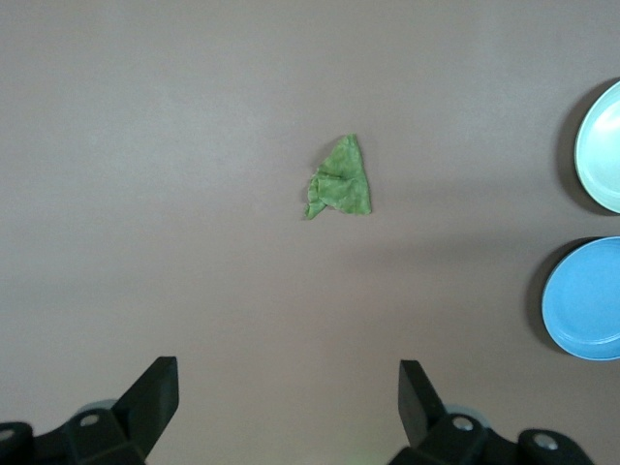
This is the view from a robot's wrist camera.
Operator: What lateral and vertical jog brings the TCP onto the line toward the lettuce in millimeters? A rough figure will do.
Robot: right 49mm, up 112mm
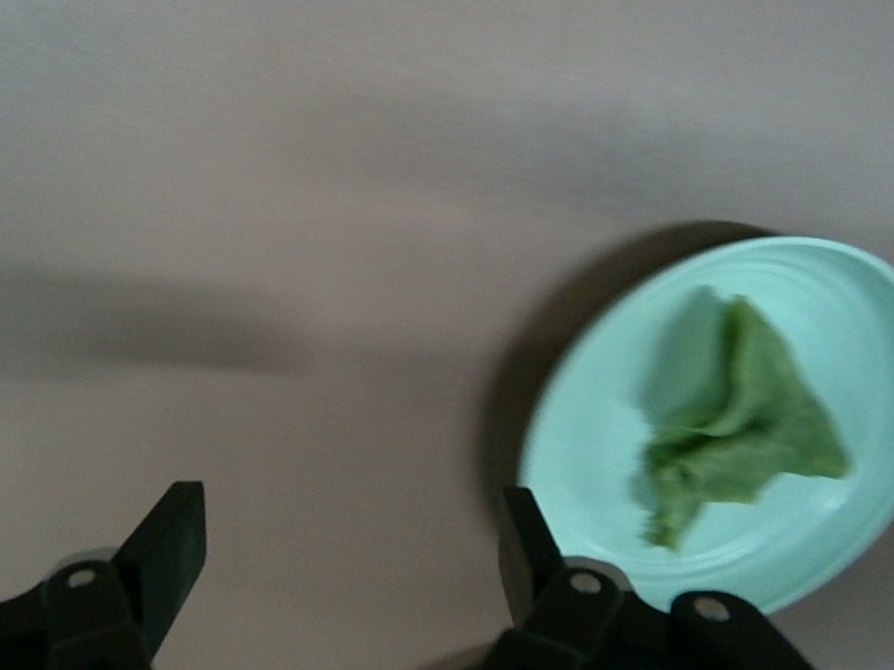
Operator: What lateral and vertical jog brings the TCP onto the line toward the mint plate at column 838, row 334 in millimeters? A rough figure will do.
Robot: right 204mm, up 34mm
